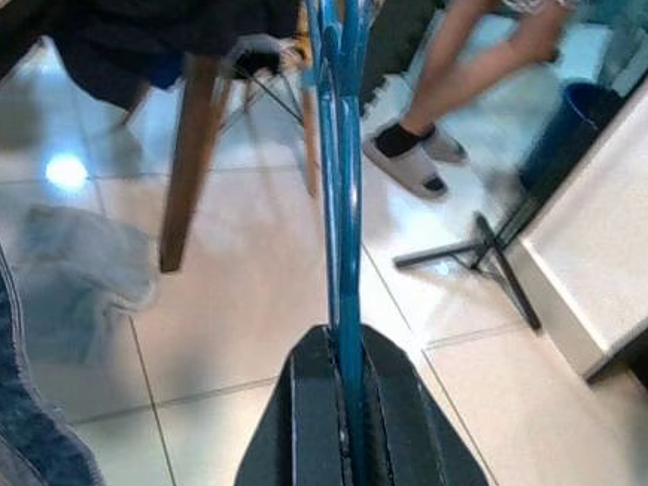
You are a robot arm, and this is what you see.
**What depth does the camera see the spot at column 639, row 117 at?**
That's 114.5 cm.

**Looking at this photo, is the spot at column 340, row 49 farther from the camera than the spot at column 310, row 401? True or false?**
true

**Under 50 cm from the camera, the spot at column 213, row 120? True or false?**
false

**Is the spot at column 116, row 424 less than 46 cm away from where the picture was taken? True or false?**
false

**Please report the distance between the lens and the spot at column 545, row 336.**
About 133.0 cm.

**How far is the spot at column 310, row 401 from the spot at column 639, row 117?**
Estimated: 123.7 cm.

